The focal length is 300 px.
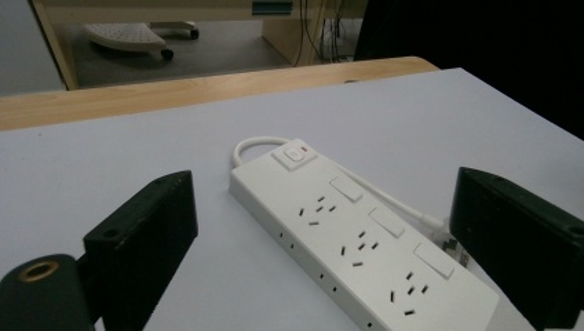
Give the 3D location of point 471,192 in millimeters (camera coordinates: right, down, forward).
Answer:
(53, 8, 88)

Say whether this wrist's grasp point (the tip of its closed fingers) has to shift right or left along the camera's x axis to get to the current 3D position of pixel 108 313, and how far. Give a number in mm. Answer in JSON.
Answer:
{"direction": "left", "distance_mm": 49}

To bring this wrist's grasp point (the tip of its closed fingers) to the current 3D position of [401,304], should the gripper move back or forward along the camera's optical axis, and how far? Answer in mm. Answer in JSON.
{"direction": "forward", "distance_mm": 84}

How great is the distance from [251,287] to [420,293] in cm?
11.8

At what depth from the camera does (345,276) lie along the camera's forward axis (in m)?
0.206

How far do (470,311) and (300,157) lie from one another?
0.174 metres

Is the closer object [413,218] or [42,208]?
[42,208]

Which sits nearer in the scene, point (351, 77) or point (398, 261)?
point (398, 261)

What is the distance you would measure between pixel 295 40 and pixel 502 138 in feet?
5.188

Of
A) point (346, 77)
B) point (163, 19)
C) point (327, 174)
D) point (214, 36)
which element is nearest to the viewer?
point (327, 174)

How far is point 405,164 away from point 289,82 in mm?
232

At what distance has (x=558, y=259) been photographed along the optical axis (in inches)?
2.47

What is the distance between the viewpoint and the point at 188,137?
31.7 cm

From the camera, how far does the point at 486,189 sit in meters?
0.083

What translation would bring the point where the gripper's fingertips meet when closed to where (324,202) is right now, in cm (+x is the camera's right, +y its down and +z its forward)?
(1.7, 2.3, 13.7)

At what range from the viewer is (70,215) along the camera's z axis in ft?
0.759

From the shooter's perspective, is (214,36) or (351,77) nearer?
(351,77)

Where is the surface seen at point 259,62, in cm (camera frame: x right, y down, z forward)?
(-20.5, -64.4, 186.8)

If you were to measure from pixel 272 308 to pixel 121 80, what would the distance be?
1.620m

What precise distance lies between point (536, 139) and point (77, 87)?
1653 mm

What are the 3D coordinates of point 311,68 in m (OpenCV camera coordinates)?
(0.035, -0.172, 0.527)

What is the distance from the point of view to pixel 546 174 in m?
0.377

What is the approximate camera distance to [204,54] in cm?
183.0

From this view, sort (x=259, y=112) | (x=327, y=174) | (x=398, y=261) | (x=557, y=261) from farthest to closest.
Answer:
(x=259, y=112), (x=327, y=174), (x=398, y=261), (x=557, y=261)

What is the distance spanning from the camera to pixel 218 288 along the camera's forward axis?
0.210 meters

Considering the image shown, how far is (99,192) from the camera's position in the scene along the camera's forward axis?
25.1cm

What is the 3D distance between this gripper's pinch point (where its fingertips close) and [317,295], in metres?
0.136
